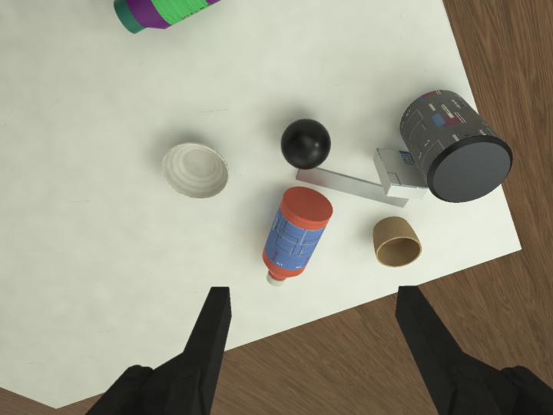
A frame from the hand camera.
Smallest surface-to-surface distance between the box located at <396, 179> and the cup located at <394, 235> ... 85 mm
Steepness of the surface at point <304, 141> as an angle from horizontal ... 38°
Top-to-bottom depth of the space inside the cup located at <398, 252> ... 40 mm
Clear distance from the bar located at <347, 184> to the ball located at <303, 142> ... 20 mm
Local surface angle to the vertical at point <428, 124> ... 0°
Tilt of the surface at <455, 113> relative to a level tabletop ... 90°
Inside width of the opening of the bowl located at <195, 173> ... 79 mm
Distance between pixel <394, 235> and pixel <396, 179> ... 114 mm
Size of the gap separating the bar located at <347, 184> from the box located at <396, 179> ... 32 mm
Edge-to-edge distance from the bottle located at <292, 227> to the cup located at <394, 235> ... 80 mm
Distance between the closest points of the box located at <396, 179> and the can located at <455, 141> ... 8 mm
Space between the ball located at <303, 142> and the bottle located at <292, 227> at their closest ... 48 mm
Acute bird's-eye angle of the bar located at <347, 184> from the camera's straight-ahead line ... 74°
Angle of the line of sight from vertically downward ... 40°
